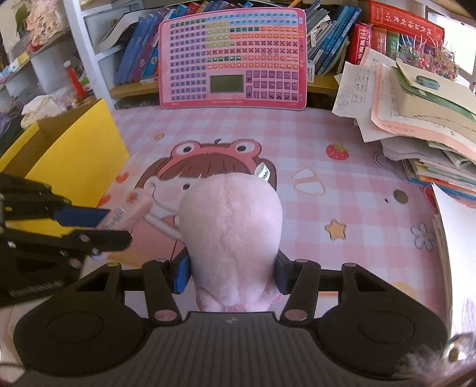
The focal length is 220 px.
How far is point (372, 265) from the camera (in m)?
0.19
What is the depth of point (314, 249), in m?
0.21
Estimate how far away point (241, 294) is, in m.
0.11
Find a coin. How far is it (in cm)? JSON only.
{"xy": [401, 196], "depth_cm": 23.6}
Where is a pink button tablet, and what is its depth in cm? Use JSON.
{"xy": [233, 59], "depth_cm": 38.0}
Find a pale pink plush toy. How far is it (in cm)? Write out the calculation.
Position in the image: (232, 226)
Edge pixels: (184, 242), (279, 242)
Span in pixels = 279 - 184 = 95 px
Physical span: about 5.4 cm
Distance = focal length * physical span / span in pixels = 220 * 5.4 / 95 = 12.5 cm
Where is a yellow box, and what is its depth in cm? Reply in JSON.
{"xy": [80, 143], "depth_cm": 24.5}
